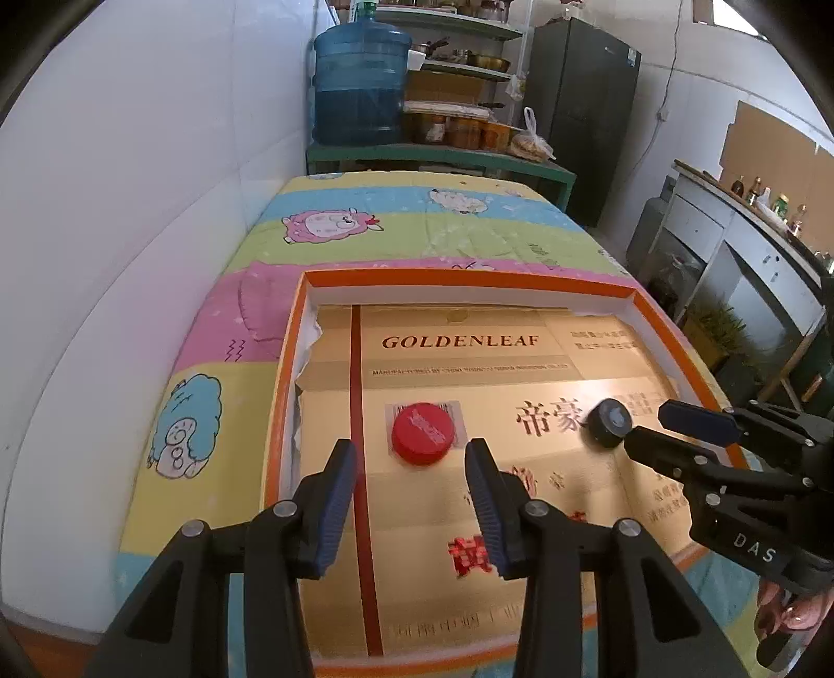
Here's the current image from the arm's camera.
The span of the red cap at (x=424, y=429) from edge to edge is 1.2 inches.
Between the shallow orange-rimmed cardboard box and the red cap at (x=424, y=429), the object deeper in the scene is the shallow orange-rimmed cardboard box.
